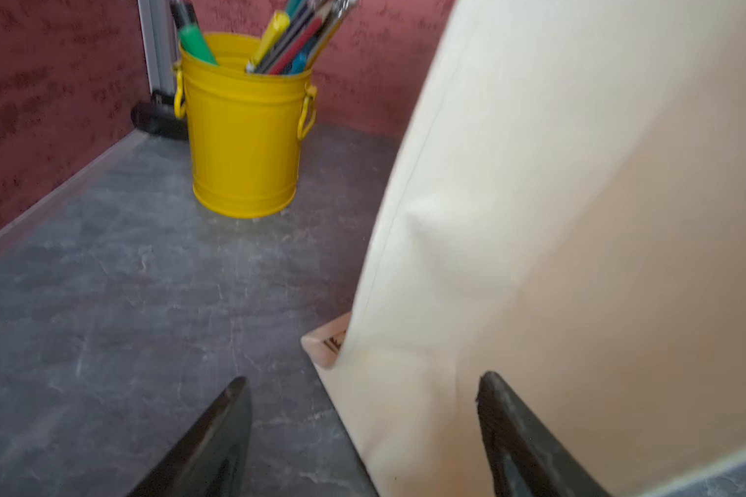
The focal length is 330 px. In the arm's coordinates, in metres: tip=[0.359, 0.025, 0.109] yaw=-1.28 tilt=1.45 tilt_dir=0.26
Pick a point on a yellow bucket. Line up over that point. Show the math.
Yellow bucket: pixel (244, 135)
Going straight down, the gripper lands: below the image
Offset right in the image ≈ -0.087 m
Offset up in the image ≈ 0.177 m
Image right, in the arm's axes = (cos(yaw), sin(yaw)) = (cos(-1.28), sin(-1.28)) = (0.287, -0.958)
Image up, in the arm's axes = (-sin(yaw), cos(yaw)) = (0.958, 0.287)
Move = offset right · image right + offset up · image up = -0.087 · (0.287, -0.958) + 0.177 · (0.958, 0.287) = (0.145, 0.134) m
Goal = tip + move = (0.359, 0.025) + (0.145, 0.134) = (0.504, 0.159) m
Length of the move = √(0.145² + 0.134²) = 0.197 m
Lined up already (within 0.02 m)? 0.197 ≥ 0.02, so no
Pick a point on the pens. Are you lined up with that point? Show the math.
Pens: pixel (308, 30)
Going straight down, the gripper lands: below the image
Offset right in the image ≈ -0.050 m
Offset up in the image ≈ 0.191 m
Image right, in the arm's axes = (cos(yaw), sin(yaw)) = (cos(-1.28), sin(-1.28)) = (0.287, -0.958)
Image up, in the arm's axes = (-sin(yaw), cos(yaw)) = (0.958, 0.287)
Move = offset right · image right + offset up · image up = -0.050 · (0.287, -0.958) + 0.191 · (0.958, 0.287) = (0.169, 0.103) m
Goal = tip + move = (0.359, 0.025) + (0.169, 0.103) = (0.528, 0.128) m
Length of the move = √(0.169² + 0.103²) = 0.198 m
Lined up (within 0.02 m)? 0.198 ≥ 0.02, so no
